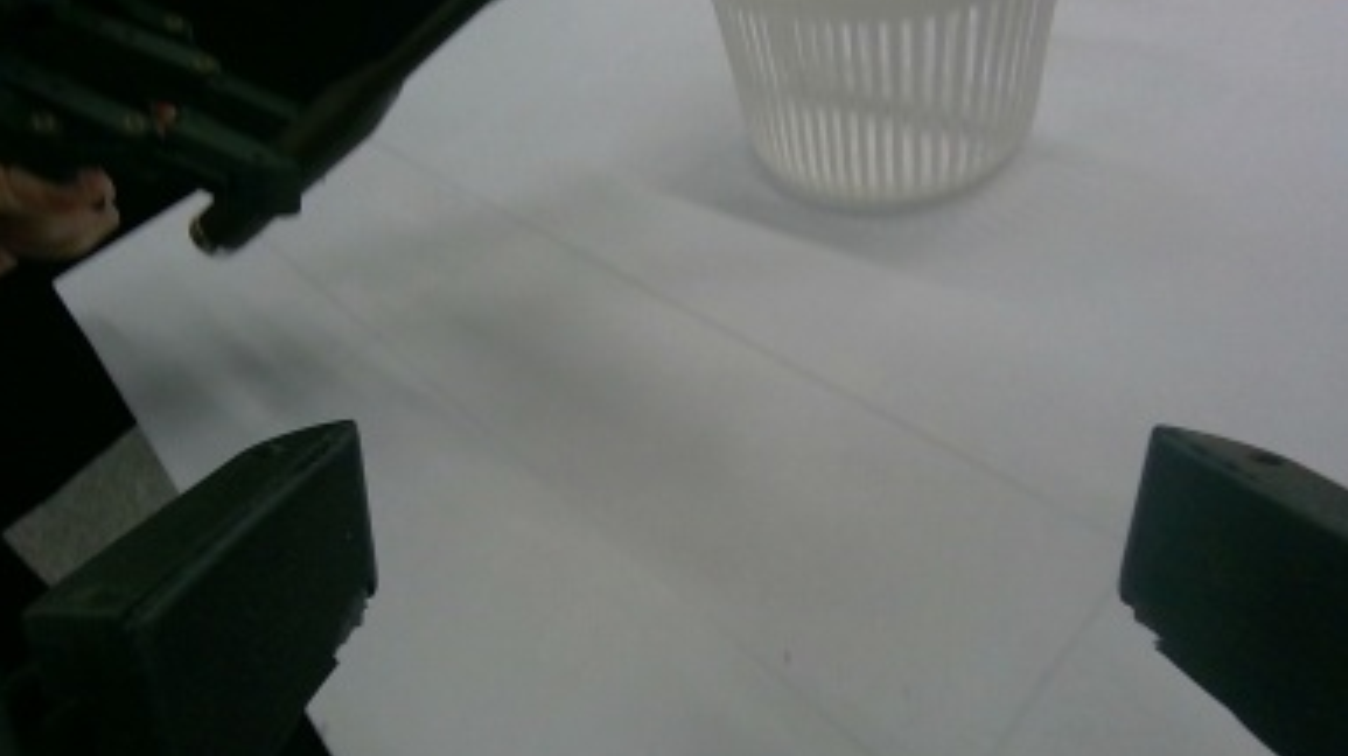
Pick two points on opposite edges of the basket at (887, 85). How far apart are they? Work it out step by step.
Physical size ≈ 12.0 cm
Opposite edges: (740, 99), (1038, 99)
Size in pixels = 1038 − 740 = 298 px
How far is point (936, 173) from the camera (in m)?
0.305
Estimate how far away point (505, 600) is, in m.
0.256
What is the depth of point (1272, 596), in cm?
7.4
